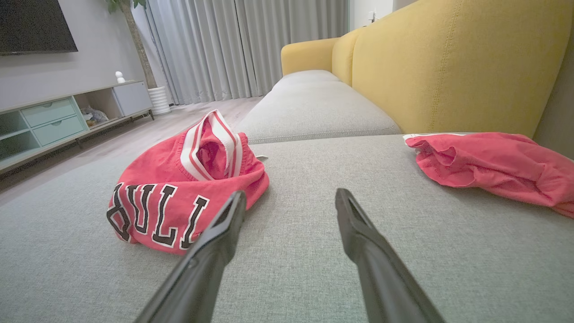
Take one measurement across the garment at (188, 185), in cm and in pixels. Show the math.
Real size ≈ 17.3 cm
Edge pixels: (117, 234), (248, 145)
Size in the image = sqrt((248 - 117)^2 + (234 - 145)^2) = 158 px
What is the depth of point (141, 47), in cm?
292.0
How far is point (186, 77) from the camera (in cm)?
368.7
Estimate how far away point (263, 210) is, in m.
0.267
